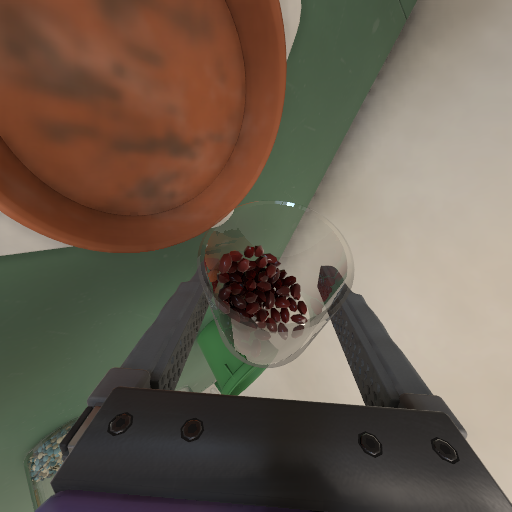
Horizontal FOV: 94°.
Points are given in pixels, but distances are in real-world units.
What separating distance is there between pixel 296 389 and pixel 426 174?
1.405 feet

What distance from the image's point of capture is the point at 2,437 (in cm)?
22.9

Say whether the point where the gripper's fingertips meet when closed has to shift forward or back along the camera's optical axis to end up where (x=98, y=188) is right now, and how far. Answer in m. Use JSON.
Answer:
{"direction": "back", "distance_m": 0.043}

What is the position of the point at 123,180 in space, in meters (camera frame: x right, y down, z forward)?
(-0.073, -0.041, 0.131)

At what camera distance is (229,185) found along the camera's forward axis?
0.567 feet

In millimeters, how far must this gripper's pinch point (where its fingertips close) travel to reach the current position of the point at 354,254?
225

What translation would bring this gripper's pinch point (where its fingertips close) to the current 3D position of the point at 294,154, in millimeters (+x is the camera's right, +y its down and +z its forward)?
(34, -124, 96)

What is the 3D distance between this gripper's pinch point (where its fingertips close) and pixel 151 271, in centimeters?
12.3

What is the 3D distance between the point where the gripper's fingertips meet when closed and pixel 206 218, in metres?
0.059

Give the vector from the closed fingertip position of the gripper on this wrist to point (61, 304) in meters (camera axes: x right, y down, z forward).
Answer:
(-0.158, 0.025, 0.015)

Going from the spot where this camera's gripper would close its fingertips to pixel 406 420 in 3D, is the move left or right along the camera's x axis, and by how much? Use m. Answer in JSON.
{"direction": "right", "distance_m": 0.025}

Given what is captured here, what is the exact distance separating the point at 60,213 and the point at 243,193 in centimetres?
10.6

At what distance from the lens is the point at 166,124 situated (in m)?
0.128

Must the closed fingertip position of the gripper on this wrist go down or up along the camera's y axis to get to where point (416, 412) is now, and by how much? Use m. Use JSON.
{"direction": "down", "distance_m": 0.025}

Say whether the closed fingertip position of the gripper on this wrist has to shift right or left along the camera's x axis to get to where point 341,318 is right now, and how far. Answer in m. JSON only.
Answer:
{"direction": "right", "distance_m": 0.033}

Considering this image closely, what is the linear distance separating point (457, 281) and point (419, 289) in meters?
0.039

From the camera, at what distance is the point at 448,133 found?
0.839 feet

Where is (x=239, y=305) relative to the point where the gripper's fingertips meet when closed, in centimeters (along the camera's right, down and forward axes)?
(-1.9, 1.9, -1.9)

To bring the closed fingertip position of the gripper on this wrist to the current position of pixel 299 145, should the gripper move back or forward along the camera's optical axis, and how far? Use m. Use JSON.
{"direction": "forward", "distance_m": 0.092}

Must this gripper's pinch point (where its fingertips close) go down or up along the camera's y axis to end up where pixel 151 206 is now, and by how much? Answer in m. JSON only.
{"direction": "up", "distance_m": 0.043}
